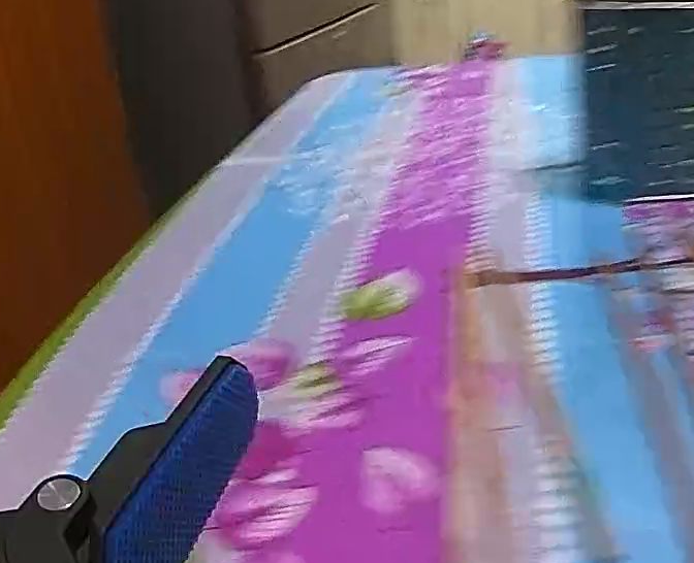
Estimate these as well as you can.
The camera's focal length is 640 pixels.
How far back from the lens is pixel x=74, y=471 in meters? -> 0.295 m
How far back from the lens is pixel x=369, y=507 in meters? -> 0.250 m
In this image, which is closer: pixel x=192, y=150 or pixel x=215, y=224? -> pixel x=215, y=224
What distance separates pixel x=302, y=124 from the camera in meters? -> 0.697 m
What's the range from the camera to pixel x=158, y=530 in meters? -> 0.090 m
